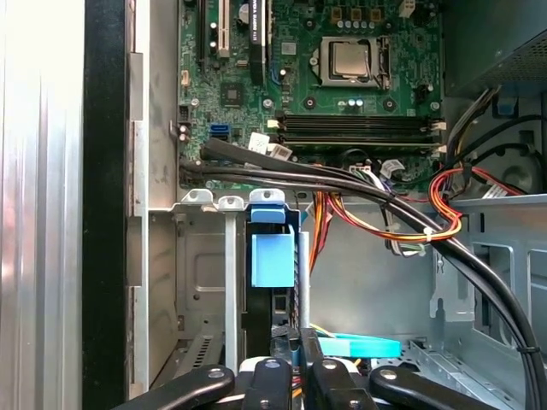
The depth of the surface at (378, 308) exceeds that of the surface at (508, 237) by 0.10m.
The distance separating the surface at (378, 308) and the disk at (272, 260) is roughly 0.20m.
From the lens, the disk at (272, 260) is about 0.17m away.
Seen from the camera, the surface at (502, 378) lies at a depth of 0.24m.
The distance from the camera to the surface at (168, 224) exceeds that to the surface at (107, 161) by 0.14m.
